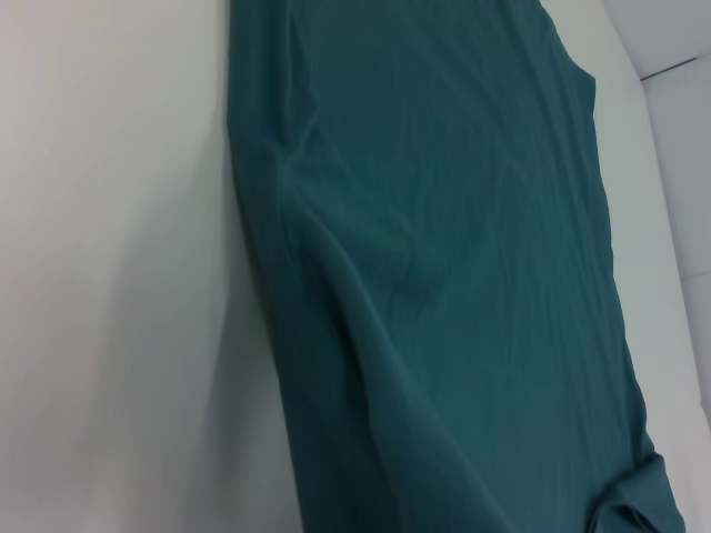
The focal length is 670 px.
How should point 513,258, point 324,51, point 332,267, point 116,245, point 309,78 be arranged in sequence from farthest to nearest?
point 513,258
point 324,51
point 309,78
point 332,267
point 116,245

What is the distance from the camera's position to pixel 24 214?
172mm

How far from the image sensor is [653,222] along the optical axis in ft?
2.997

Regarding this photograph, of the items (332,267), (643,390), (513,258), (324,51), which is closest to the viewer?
(332,267)

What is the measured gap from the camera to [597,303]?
1.877 ft

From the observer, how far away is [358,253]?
0.899ft

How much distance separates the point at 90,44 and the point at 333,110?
0.124 meters

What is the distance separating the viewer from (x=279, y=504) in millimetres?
218

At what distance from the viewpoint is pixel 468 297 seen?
0.372 m

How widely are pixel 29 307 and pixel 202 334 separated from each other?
55 millimetres

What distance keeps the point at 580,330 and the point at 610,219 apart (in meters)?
0.240

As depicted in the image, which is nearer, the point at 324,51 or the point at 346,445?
the point at 346,445

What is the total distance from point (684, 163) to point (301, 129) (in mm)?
975

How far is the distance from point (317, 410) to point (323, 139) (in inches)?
4.31

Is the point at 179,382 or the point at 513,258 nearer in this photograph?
the point at 179,382

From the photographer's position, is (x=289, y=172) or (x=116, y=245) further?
(x=289, y=172)

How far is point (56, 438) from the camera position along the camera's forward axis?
6.44 inches

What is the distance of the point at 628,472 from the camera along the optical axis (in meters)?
0.505

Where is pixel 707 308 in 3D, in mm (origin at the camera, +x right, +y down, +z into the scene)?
(504, 52, 959)

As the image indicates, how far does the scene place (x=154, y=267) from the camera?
0.202 metres

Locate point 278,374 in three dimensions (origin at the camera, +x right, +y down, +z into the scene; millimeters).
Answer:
(-24, 35, 231)

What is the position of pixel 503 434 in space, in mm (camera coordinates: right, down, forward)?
(83, 88, 363)

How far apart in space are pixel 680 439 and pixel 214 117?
25.98 inches
